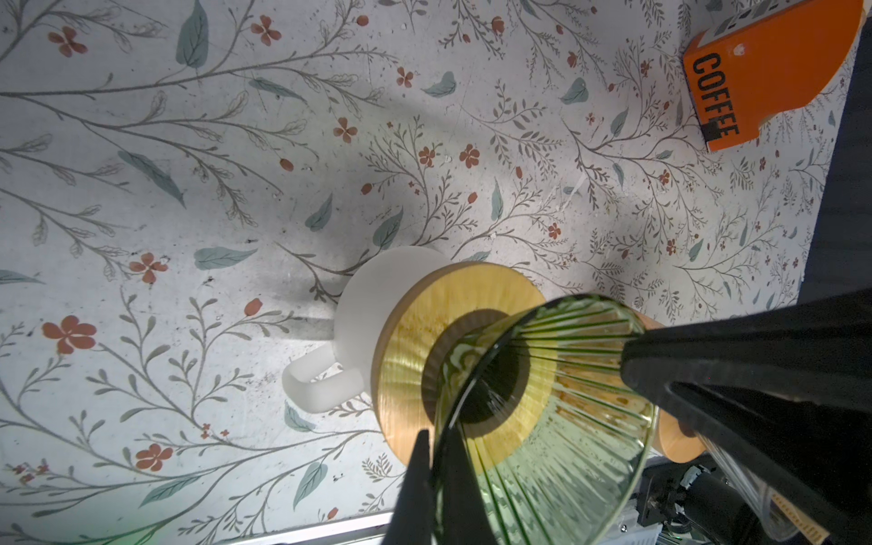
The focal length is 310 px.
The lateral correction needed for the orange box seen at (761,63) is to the right.
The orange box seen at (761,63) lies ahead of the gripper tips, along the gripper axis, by 27 centimeters.
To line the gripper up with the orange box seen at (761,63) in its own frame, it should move 30 centimeters right and 12 centimeters up.
